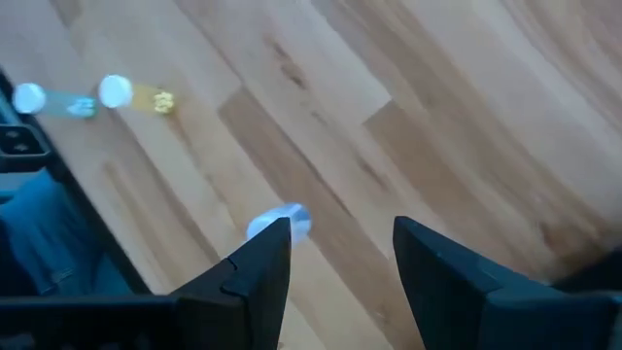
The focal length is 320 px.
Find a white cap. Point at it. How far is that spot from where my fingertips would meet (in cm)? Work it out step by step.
Where the fingertips would meet: pixel (348, 228), depth ~ 10.9 cm
White cap: pixel (115, 90), depth ~ 25.7 cm
Forward = object depth - fingertip depth = 25.7 - 10.9 = 14.8 cm
Right of the fingertips ~ -17.7 cm
Down from the fingertips ~ -8.7 cm
Total distance = sqrt(forward**2 + right**2 + down**2) = sqrt(14.8**2 + (-17.7)**2 + (-8.7)**2) = 24.7 cm
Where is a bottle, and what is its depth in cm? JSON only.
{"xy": [35, 101], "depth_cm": 28.1}
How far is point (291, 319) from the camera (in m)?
0.301
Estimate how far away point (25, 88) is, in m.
0.282
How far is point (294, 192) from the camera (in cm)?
28.8
